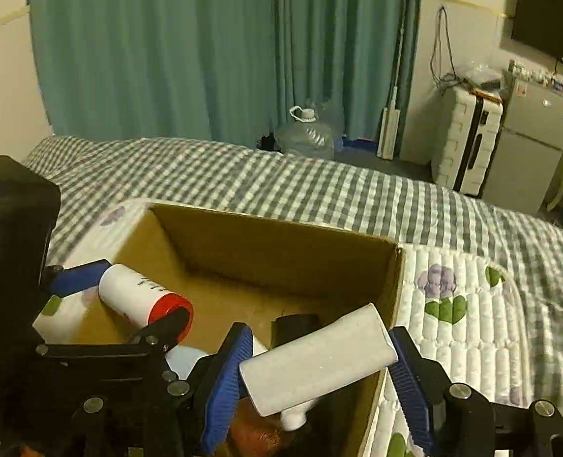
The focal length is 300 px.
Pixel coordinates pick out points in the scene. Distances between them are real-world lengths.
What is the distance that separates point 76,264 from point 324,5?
6.645ft

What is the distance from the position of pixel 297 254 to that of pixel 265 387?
0.163 metres

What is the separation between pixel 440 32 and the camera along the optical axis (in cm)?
134.1

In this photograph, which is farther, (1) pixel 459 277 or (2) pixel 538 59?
(2) pixel 538 59

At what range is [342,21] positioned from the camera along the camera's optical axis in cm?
160.1

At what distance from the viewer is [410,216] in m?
0.363

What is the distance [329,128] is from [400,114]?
0.652m

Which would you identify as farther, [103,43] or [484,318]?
[103,43]

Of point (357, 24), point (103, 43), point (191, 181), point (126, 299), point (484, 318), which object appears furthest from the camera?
point (357, 24)

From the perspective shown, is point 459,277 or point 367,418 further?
point 459,277

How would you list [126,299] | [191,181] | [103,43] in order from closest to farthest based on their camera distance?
[126,299]
[191,181]
[103,43]

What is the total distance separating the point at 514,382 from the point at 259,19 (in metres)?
2.045

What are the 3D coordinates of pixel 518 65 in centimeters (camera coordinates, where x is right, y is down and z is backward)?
(124.1, -94.6, -110.2)

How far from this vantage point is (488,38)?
1196mm

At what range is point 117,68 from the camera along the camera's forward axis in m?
0.920

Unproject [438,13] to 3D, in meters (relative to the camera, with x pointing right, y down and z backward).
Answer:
(0.859, -1.307, -1.273)

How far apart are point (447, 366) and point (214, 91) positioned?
61.64 inches

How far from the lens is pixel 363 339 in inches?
3.53

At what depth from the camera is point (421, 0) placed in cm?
127.8

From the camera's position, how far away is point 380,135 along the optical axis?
1944mm

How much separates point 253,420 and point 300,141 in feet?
4.490

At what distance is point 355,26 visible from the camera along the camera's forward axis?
62.03 inches

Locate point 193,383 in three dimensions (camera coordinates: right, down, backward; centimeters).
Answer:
(-2.7, 4.3, -7.6)
